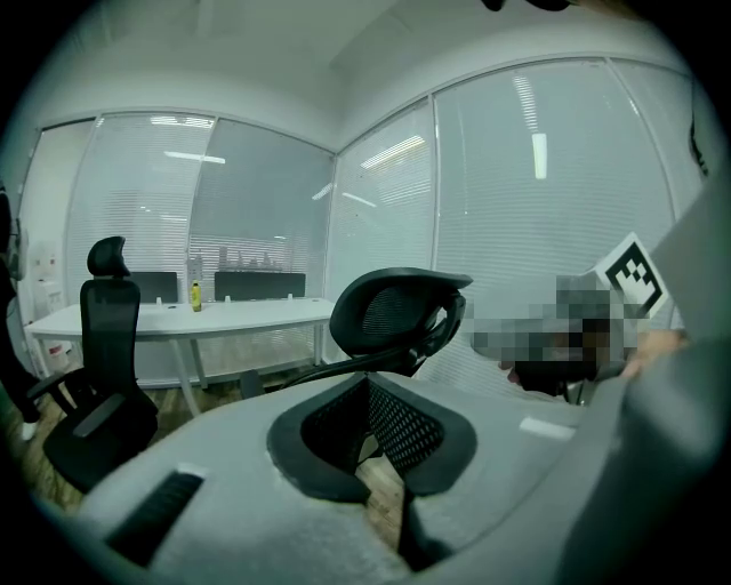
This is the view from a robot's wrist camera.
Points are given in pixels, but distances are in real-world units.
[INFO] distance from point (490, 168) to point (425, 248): 22 inches.
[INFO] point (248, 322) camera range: 35 inches.
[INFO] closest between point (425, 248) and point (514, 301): Point (514, 301).
